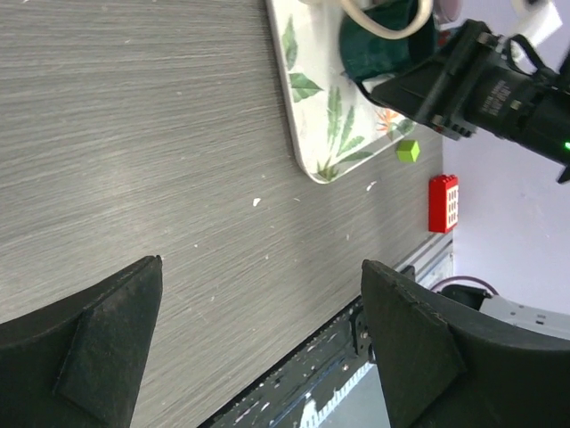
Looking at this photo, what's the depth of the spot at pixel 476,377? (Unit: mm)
It's about 69 millimetres away.

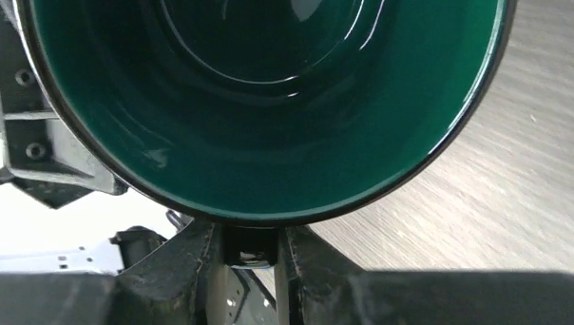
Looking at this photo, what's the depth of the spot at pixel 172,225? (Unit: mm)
It's about 699 millimetres away.

